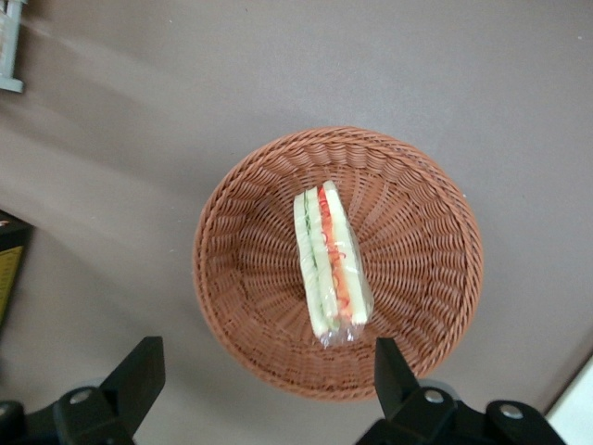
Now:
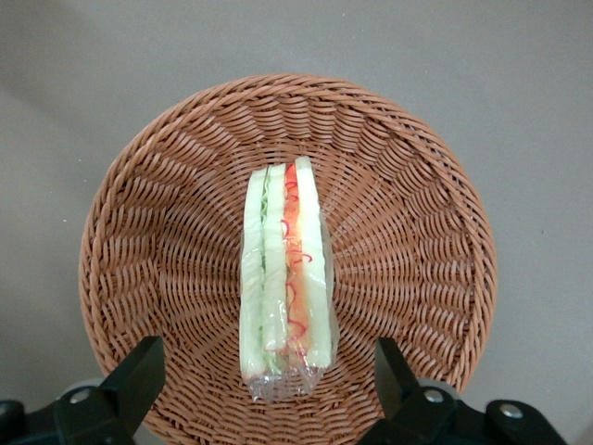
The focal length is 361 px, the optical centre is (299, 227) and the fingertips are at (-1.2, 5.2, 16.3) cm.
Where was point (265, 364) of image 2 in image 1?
[328, 326]
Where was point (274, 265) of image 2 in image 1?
[322, 264]
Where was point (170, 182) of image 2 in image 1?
[240, 213]
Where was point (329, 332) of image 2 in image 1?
[363, 301]
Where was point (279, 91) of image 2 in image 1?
[303, 143]
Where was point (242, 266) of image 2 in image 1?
[301, 266]
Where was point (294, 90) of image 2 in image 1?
[313, 141]
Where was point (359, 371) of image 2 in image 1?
[396, 321]
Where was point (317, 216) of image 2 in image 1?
[345, 225]
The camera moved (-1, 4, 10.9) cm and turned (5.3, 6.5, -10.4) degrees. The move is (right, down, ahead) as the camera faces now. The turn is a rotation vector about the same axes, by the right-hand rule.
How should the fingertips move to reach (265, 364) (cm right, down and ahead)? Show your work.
In image 1: (328, 326)
Lens distortion: small
Without the rotation = (328, 326) rotated by (-5.3, -6.5, 10.4) degrees = (265, 363)
Shift in y = 363 - 364 = -1 px, too small to triangulate
Depth ≈ 17.6 cm
Right of the camera = (x - centre x) × depth / focal length = (265 - 299) × 17.6 / 361 = -1.7 cm
Down from the camera = (y - centre y) × depth / focal length = (364 - 227) × 17.6 / 361 = 6.7 cm
From the fingertips = (right, down, depth) - fingertips = (-1.7, 6.7, 17.6) - (-1.2, 5.2, 16.3) = (-0.5, 1.5, 1.3) cm
Between the fingers? maybe
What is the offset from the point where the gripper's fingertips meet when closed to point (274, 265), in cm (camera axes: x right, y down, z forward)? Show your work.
In image 1: (322, 264)
Lens distortion: small
Without the rotation = (322, 264) rotated by (-5.3, -6.5, 10.4) degrees = (271, 298)
Shift in y = 298 - 265 = 33 px
Pixels from centre = 298 - 227 = 71 px
Depth = (focal length × move down - pixels from centre × move ahead) / shift = (361 × 4 - 71 × 10.9) / 33 = (1444 - 773.9) / 33 = 670.1 / 33 = 20.3 cm
Right of the camera = (x - centre x) × depth / focal length = (274 - 299) × 20.3 / 361 = -1.4 cm
Down from the camera = (y - centre y) × depth / focal length = (265 - 227) × 20.3 / 361 = 2.1 cm
From the fingertips = (right, down, depth) - fingertips = (-1.4, 2.1, 20.3) - (-1.2, 5.2, 16.3) = (-0.2, -3.1, 4.0) cm
Between the fingers? no
